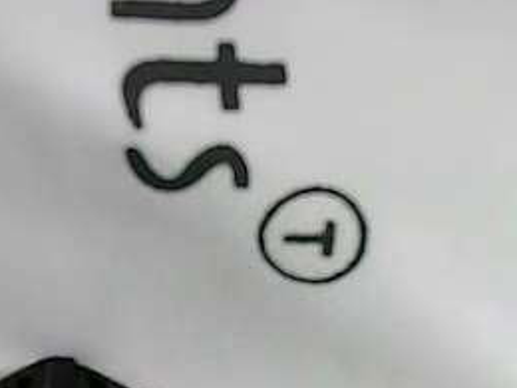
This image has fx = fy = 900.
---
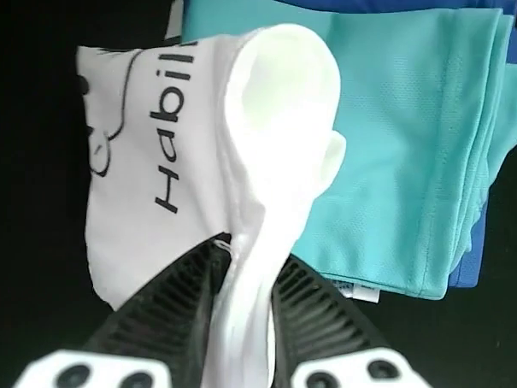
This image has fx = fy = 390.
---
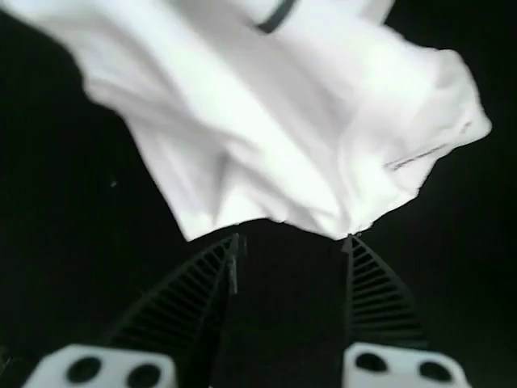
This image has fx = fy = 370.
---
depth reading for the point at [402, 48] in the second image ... 19.7 centimeters.
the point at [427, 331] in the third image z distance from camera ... 8.4 centimeters.
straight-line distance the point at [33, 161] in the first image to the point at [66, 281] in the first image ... 2.3 centimeters.
